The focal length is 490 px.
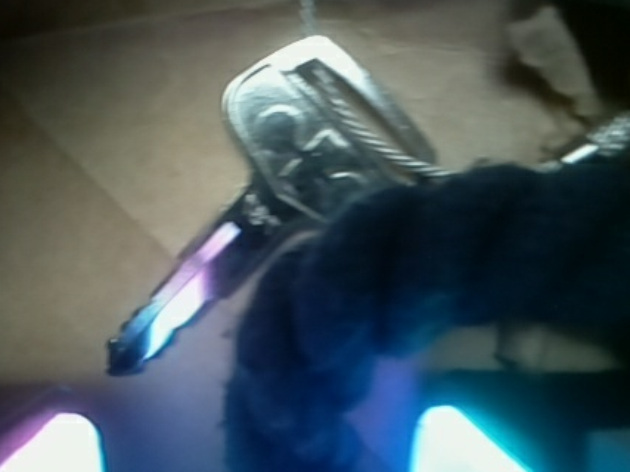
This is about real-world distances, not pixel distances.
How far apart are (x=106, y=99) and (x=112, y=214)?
0.052ft

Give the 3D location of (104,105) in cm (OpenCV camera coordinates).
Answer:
(-2.8, -1.8, 6.3)

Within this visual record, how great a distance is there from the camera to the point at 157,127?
0.062 meters

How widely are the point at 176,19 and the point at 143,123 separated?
0.015 m

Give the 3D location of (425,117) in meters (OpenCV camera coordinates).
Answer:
(0.013, -0.014, 0.059)

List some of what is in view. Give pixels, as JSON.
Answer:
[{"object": "blue rope", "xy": [400, 309]}, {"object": "wire ring", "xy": [415, 165]}, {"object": "silver key", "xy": [300, 154]}]

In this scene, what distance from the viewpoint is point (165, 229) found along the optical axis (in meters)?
0.061

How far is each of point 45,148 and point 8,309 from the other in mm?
24

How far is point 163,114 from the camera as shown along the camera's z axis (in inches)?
2.43

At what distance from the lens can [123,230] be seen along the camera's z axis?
0.201ft

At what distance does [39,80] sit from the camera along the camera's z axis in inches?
2.53

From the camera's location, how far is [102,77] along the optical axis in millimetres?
63

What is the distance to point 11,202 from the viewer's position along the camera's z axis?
6.4 cm

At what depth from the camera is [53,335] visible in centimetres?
6.2
